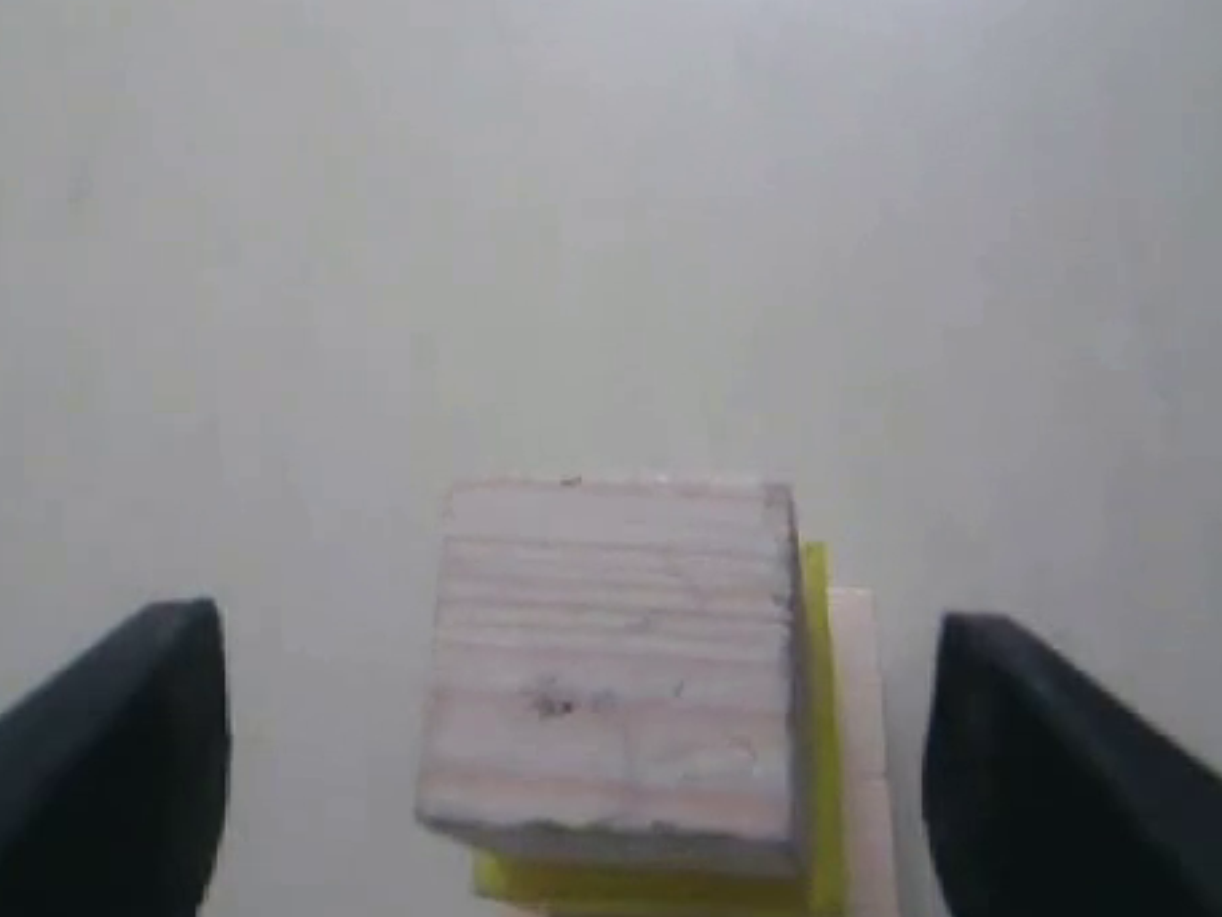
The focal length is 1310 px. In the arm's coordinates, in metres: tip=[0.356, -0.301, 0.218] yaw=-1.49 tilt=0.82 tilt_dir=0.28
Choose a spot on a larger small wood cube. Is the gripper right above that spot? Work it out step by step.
Larger small wood cube: at (620, 660)
Where the gripper would land: (677, 785)
Offset right in the picture ≈ -0.007 m
Offset up in the picture ≈ 0.016 m
Picture right, in the arm's axes = (cos(yaw), sin(yaw)) = (cos(-1.49), sin(-1.49)) = (0.081, -0.997)
Picture up, in the arm's axes = (-sin(yaw), cos(yaw)) = (0.997, 0.081)
Move = offset right * picture right + offset up * picture up = -0.007 * (0.081, -0.997) + 0.016 * (0.997, 0.081) = (0.015, 0.008) m
New position = tip + move = (0.356, -0.301) + (0.015, 0.008) = (0.371, -0.293) m
Distance to move = sqrt(0.015^2 + 0.008^2) = 0.017 m
Lined up (within 0.02 m)? 0.017 < 0.02, so yes
